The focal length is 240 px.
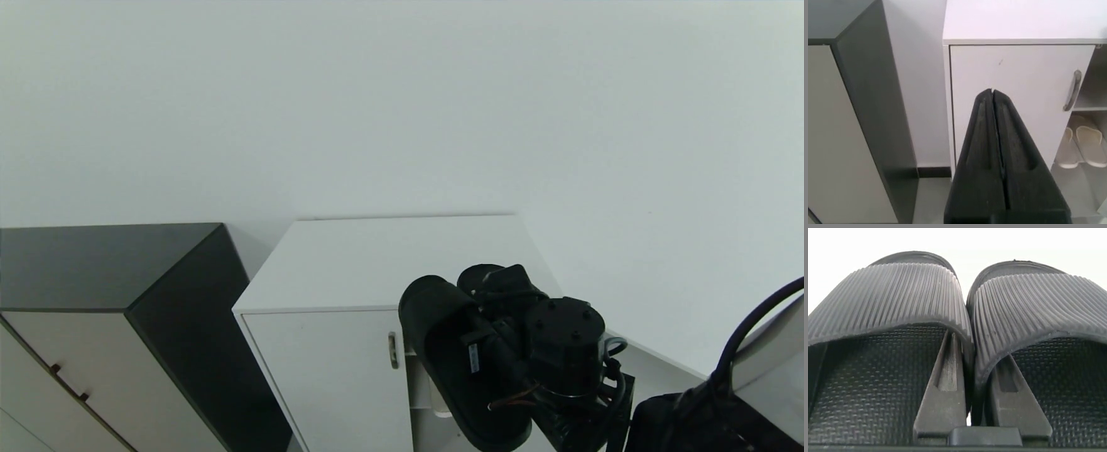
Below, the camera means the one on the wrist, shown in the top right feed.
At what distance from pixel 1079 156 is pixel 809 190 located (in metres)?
0.654

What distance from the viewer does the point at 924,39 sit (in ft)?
1.881

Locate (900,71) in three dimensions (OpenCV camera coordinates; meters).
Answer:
(-0.147, -0.106, 0.630)

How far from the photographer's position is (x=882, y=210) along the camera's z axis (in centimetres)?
63.1

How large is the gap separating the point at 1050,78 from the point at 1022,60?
59 mm

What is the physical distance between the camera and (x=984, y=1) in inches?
18.19

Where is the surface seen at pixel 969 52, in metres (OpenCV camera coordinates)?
(0.017, -0.087, 0.343)

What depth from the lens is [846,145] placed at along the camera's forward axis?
1.552 feet

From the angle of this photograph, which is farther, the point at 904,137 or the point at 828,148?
the point at 904,137

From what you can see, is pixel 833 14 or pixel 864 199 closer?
pixel 833 14

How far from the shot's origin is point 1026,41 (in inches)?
13.11

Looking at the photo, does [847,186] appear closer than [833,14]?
No

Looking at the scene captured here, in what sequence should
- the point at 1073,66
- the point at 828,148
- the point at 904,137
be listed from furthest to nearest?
the point at 904,137 > the point at 828,148 > the point at 1073,66

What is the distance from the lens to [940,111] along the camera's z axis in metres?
0.710

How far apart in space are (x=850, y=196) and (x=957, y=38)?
469 millimetres

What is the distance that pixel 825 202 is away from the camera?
600 millimetres

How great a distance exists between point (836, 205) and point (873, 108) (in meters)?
0.306

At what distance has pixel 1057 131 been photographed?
1.454ft

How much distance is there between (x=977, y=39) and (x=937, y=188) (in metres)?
0.674

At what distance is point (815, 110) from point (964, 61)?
0.886ft

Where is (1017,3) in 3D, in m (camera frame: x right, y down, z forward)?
(0.118, -0.212, 0.450)

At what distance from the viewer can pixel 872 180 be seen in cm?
54.6

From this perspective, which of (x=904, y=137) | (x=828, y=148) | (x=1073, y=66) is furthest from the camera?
(x=904, y=137)
